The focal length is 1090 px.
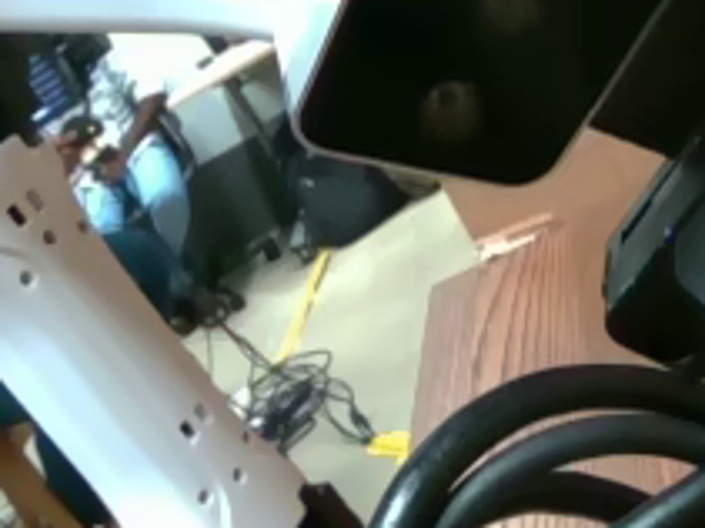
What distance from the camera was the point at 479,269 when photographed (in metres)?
1.01

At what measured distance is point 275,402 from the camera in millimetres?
3106

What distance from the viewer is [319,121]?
0.14 m

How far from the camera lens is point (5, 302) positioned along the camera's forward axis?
15.72 inches

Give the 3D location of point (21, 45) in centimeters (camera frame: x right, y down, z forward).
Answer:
(-11.8, -7.9, 39.4)

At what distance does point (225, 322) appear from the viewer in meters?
3.74

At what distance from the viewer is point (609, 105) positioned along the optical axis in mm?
157

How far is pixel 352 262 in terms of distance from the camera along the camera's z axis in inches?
148.75

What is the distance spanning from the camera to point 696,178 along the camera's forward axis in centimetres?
15.8

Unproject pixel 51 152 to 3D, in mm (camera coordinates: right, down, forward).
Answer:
(-111, -41, 406)

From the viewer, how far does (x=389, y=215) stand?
3816 mm
